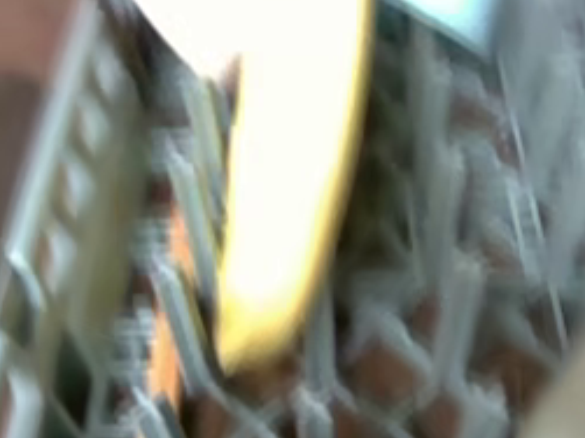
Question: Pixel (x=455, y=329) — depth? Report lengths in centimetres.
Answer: About 31.4 centimetres.

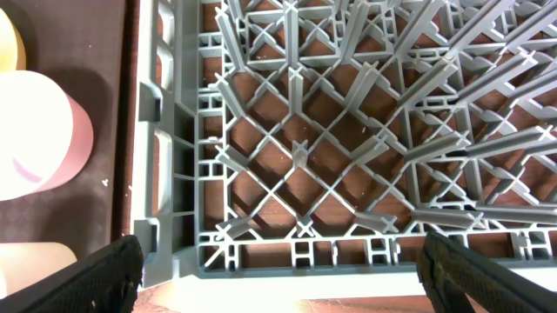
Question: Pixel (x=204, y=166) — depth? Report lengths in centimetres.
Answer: About 28.6 centimetres.

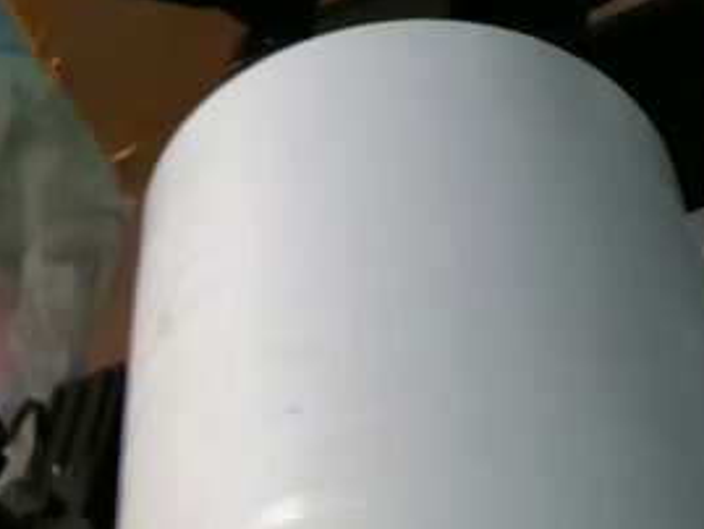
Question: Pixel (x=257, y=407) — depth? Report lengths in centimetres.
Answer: About 7.5 centimetres.

